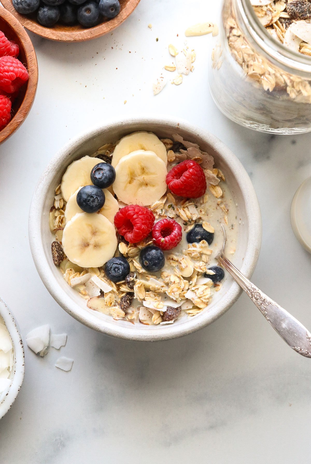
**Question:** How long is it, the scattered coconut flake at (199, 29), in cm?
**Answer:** 1.9 centimetres.

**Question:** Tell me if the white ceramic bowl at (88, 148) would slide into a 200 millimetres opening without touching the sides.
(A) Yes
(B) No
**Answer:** A

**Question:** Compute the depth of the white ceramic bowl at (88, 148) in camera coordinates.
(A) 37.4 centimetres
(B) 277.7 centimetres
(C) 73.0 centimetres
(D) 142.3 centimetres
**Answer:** A

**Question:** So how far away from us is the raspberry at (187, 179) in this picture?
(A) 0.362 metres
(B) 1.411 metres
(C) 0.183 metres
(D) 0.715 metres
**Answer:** A

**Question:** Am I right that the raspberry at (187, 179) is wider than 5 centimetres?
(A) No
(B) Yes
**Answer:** A

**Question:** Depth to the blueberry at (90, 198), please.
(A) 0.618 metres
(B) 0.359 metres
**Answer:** B

